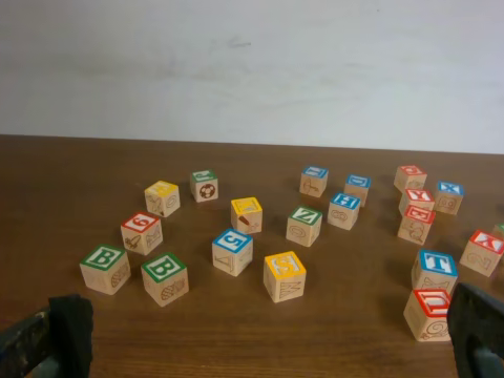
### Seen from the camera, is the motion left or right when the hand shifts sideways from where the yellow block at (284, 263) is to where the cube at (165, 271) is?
left

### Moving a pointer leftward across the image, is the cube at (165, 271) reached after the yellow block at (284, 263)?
yes

